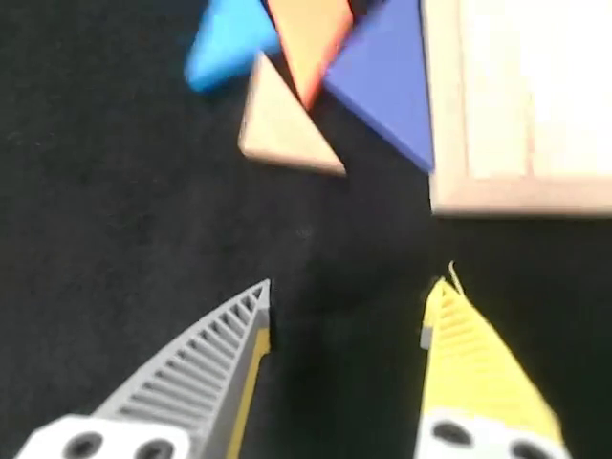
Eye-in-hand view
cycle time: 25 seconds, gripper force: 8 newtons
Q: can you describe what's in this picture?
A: a gripper with one grey finger and one yellow finger reaches toward some colorful flat pieces and a light wooden tray on a black surface.
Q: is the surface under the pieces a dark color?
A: yes, it's black
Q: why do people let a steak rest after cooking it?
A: resting helps the meat hold on to its juices when you cut it.
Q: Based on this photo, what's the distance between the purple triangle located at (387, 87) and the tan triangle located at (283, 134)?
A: About 3.8 cm
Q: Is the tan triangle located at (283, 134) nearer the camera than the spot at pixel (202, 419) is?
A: No
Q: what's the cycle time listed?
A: 25 seconds
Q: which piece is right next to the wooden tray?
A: the dark blue piece is right next to the wooden tray.
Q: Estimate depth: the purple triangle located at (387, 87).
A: About 14.4 cm
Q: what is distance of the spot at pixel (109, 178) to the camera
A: About 15.3 cm
